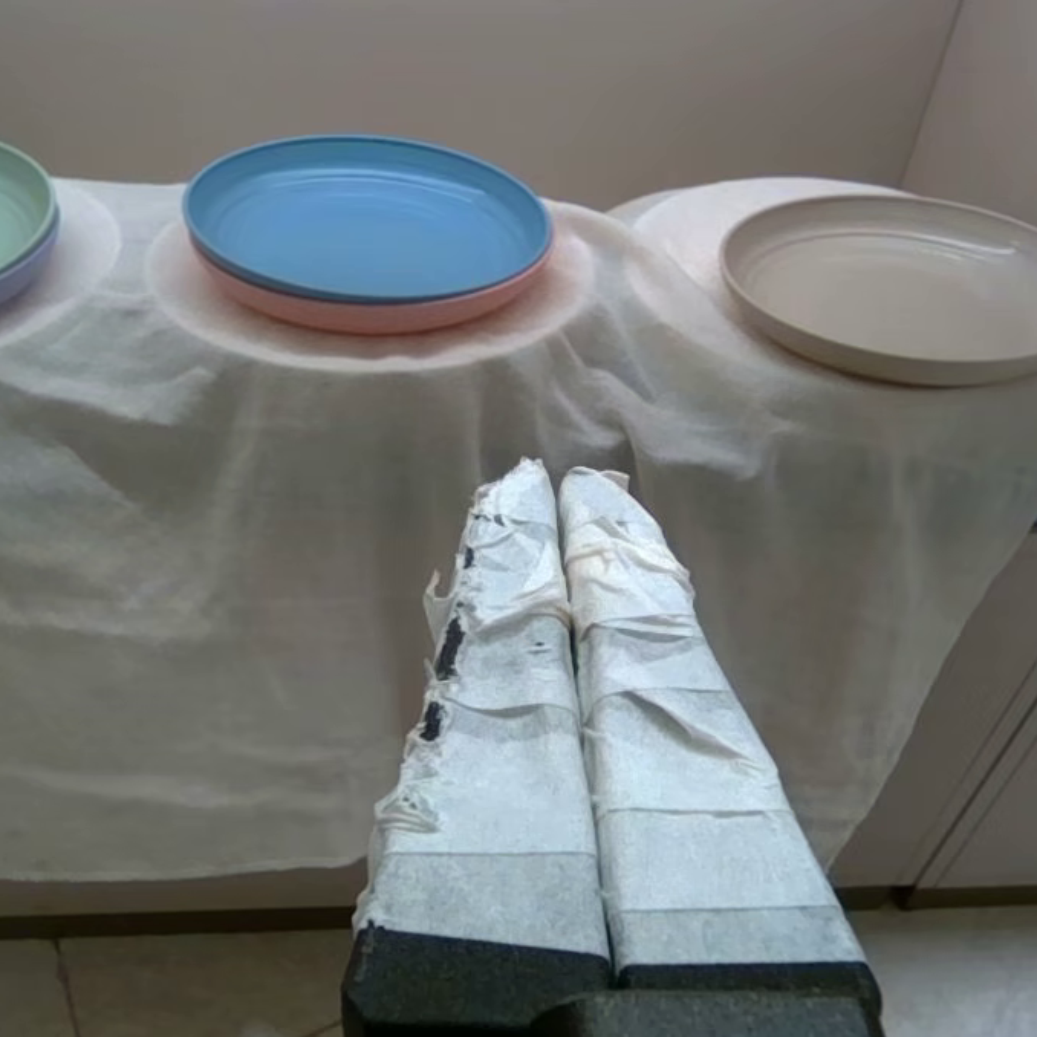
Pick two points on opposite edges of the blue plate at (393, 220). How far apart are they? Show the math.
True size ≈ 19.8 cm
Edges: (187, 220), (549, 220)
Size in pixels = 549 - 187 = 362 px
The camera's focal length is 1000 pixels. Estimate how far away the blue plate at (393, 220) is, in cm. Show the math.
Distance = focal length * true size / size in pixels = 1000 * 19.8 / 362 = 54.7 cm
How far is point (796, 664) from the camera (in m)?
0.543
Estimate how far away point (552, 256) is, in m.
0.562
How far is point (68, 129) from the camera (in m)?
0.704
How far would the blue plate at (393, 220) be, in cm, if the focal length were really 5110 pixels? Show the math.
Distance = focal length * true size / size in pixels = 5110 * 19.8 / 362 = 279.5 cm
